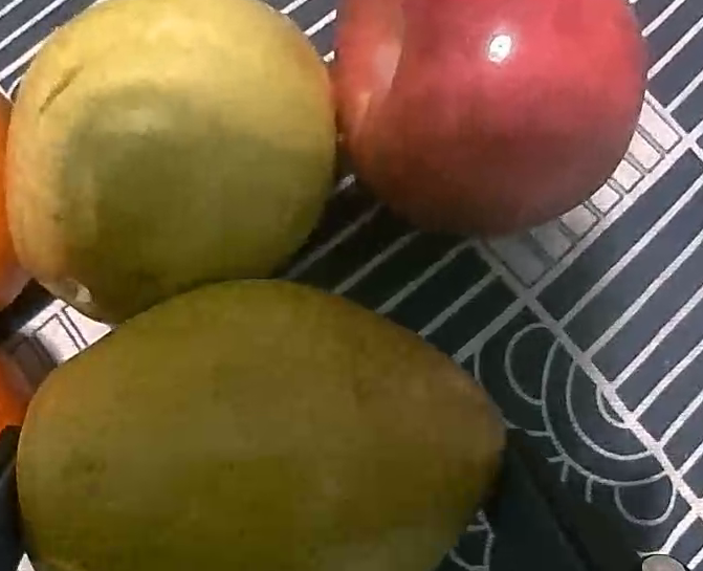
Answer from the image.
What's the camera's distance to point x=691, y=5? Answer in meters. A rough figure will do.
Approximately 0.18 m
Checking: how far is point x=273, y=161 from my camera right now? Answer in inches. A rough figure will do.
Approximately 4 in
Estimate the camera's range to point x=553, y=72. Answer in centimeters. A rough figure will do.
Approximately 11 cm
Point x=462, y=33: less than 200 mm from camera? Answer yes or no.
Yes
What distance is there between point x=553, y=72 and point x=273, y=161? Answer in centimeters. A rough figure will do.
Approximately 5 cm
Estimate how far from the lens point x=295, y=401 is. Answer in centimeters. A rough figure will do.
Approximately 9 cm
